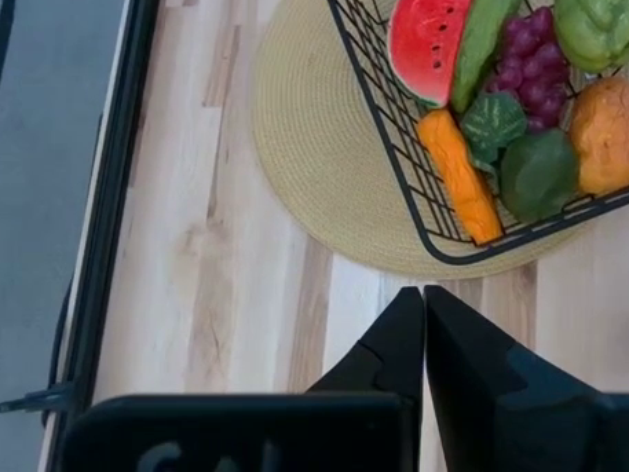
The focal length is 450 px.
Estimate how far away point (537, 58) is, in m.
0.343
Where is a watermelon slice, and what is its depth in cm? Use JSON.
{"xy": [434, 3], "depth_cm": 36.4}
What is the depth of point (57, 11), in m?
1.637
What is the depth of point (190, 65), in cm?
46.3
